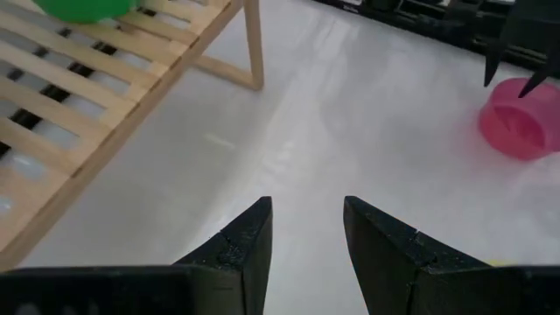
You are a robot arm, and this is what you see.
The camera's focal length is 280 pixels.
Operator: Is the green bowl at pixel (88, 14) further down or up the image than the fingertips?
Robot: up
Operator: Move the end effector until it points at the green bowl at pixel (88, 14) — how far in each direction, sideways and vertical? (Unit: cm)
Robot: 17.7 left, 9.1 up
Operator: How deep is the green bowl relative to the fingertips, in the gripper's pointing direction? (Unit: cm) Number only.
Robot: 17.2
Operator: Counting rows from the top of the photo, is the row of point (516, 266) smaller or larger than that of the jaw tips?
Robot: larger
